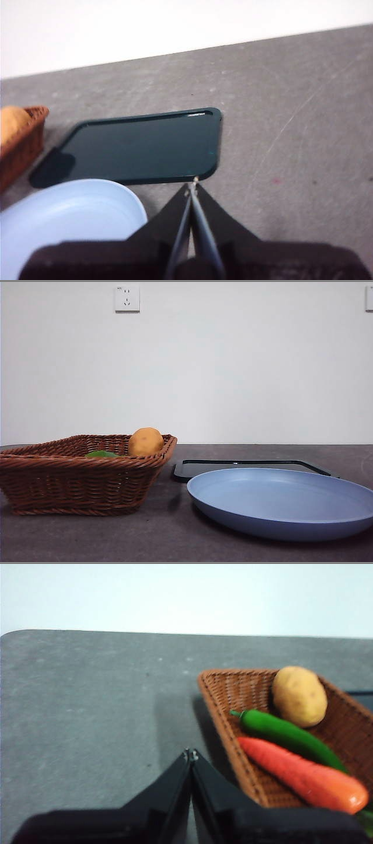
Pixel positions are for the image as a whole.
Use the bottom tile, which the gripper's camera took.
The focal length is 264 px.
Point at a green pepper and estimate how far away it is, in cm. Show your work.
Location: (286, 736)
Endpoints: (229, 712), (337, 756)
Size in the image = sqrt((337 - 229)^2 + (756 - 712)^2) = 117 px
Real size: about 13.5 cm
Distance from the camera = focal length * real size / size in the image = 264 * 13.5 / 117 = 30.5 cm
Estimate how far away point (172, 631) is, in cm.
74.2
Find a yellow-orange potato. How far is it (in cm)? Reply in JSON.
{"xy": [299, 696], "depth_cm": 34.3}
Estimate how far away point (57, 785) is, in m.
0.268
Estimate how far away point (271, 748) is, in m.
0.286
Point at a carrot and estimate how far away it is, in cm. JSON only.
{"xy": [303, 776], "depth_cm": 24.9}
